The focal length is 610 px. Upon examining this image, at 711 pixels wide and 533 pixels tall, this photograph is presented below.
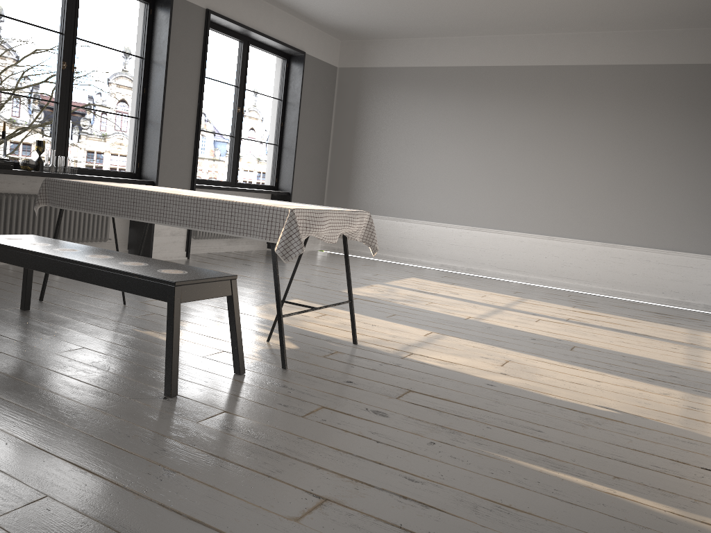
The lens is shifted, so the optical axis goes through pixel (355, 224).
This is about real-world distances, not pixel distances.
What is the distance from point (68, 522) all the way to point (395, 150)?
7113 mm

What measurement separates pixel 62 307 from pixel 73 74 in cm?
248

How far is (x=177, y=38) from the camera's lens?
6.09 metres

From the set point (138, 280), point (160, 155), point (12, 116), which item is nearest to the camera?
point (138, 280)

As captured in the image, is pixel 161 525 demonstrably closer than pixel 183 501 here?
Yes

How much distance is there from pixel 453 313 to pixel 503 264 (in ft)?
9.43

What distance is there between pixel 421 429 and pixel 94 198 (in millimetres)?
2342

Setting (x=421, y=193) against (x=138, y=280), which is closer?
(x=138, y=280)

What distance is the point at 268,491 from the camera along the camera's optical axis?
1790 millimetres

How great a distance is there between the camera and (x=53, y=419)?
2137mm

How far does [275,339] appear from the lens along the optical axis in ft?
11.6

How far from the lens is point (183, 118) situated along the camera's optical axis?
6.29 m

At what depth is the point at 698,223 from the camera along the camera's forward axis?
21.6ft

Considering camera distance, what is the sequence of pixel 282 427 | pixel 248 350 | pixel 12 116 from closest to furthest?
pixel 282 427, pixel 248 350, pixel 12 116

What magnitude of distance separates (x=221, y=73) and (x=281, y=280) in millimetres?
48288

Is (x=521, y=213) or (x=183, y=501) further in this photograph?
(x=521, y=213)

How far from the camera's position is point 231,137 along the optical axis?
730 centimetres

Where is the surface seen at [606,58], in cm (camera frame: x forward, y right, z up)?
(703, 287, 190)

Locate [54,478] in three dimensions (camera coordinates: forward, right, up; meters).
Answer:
(1.75, -0.86, -0.72)

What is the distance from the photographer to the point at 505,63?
24.9ft

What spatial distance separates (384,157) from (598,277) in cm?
315

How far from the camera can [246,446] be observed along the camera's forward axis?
6.81ft

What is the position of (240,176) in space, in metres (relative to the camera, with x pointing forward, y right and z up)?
(54.61, -10.22, 4.26)
